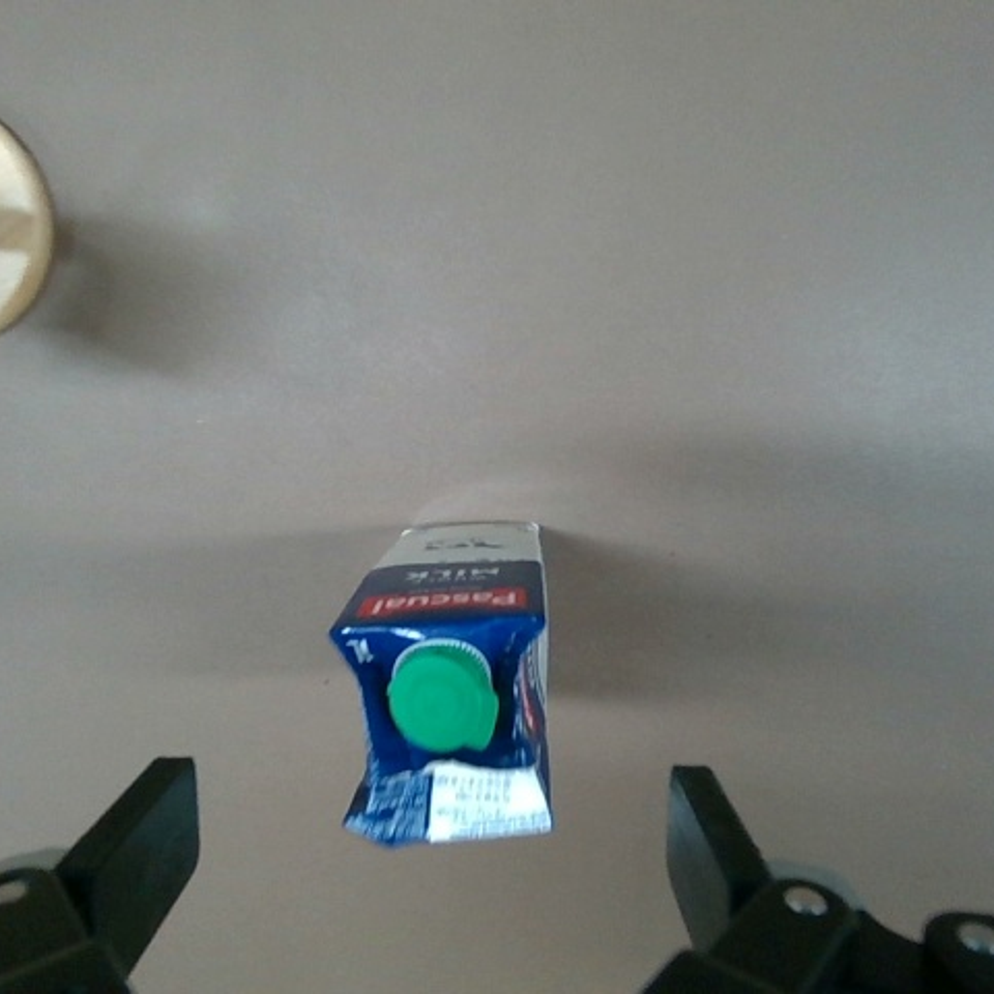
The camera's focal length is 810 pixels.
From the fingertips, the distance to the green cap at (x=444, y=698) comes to 3 in.
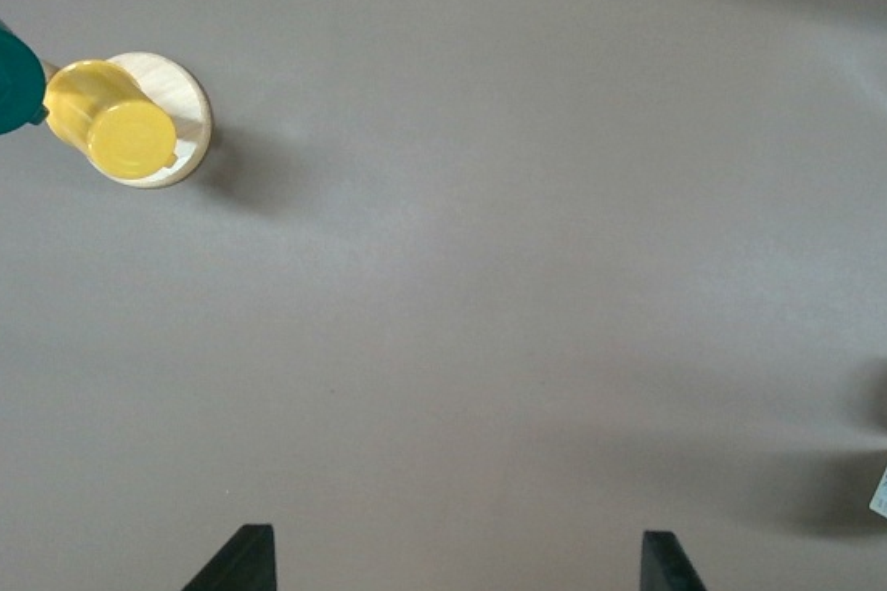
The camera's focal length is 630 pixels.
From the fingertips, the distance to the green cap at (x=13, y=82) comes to 16 in.
